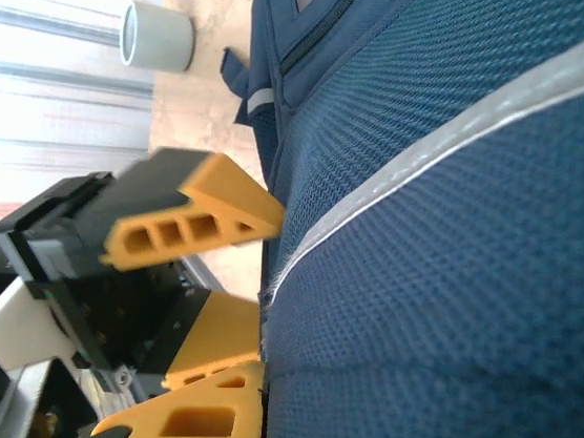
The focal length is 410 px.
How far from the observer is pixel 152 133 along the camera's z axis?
0.667 metres

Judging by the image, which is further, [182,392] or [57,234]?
[57,234]

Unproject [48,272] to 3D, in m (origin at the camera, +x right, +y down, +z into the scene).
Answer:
(-0.086, 0.019, 0.141)

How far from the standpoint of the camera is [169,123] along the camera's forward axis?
23.54 inches

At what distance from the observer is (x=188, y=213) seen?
13.1 centimetres

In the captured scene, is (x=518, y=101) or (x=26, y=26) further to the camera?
(x=26, y=26)

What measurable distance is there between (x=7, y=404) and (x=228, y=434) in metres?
0.102

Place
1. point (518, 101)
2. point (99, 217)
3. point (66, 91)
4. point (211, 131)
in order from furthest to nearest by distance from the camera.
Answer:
point (66, 91), point (211, 131), point (99, 217), point (518, 101)

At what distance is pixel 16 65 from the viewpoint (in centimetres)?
58.5

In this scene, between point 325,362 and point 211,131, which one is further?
point 211,131

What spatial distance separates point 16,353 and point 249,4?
36.5 cm

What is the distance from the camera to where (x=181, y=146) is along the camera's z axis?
559mm

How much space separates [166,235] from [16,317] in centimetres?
6.4

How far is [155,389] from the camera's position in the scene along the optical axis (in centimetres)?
16.9

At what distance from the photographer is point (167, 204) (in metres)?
0.129

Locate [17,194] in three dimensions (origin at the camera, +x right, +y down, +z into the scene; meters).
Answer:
(-0.451, -0.040, 0.653)

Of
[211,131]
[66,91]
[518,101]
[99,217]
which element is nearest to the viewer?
[518,101]

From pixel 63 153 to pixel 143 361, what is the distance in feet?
1.995

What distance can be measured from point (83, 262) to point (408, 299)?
0.122 metres

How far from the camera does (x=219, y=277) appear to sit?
0.474 metres

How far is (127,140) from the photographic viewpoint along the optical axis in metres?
0.715

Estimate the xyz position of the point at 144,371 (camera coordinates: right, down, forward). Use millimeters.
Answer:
(-63, 65, 170)

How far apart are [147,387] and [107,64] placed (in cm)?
62.4
